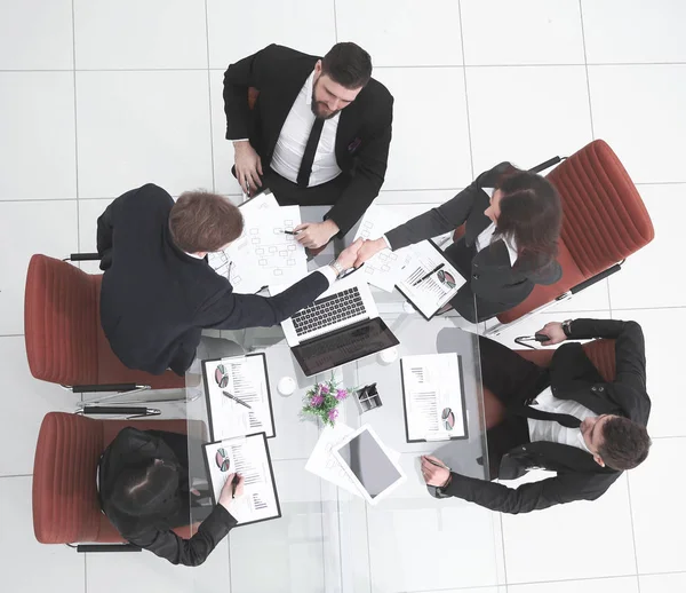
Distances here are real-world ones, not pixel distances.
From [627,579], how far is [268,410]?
2.39m

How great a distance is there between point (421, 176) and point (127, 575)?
2.67 metres

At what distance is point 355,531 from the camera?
233cm

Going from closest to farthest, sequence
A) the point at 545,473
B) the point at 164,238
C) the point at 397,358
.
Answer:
the point at 164,238
the point at 397,358
the point at 545,473

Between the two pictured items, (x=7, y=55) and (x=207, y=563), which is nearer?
(x=207, y=563)

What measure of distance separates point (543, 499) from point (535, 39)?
2.80 metres

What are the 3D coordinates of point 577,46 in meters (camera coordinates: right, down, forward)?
(1.48, -1.57, 3.76)

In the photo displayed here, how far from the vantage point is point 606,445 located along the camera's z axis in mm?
2150

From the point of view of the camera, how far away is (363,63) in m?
2.19

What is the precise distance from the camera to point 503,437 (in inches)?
103

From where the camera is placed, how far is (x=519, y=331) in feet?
11.1

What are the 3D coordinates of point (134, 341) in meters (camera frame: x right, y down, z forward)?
(-0.73, 0.16, 2.09)

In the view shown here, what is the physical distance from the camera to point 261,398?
2307mm

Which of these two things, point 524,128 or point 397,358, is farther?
point 524,128

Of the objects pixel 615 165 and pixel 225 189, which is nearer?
pixel 615 165

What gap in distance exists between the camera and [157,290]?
6.56 feet

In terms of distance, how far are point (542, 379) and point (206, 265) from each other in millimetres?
1567

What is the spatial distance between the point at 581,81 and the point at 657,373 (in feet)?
6.02

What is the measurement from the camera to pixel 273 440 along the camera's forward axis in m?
2.30

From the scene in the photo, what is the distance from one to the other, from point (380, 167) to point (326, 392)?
1.03 metres

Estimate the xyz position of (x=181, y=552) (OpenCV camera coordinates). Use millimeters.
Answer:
(-593, 936, 2193)

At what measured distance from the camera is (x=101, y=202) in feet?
10.8

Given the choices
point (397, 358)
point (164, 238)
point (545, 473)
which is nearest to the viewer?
point (164, 238)
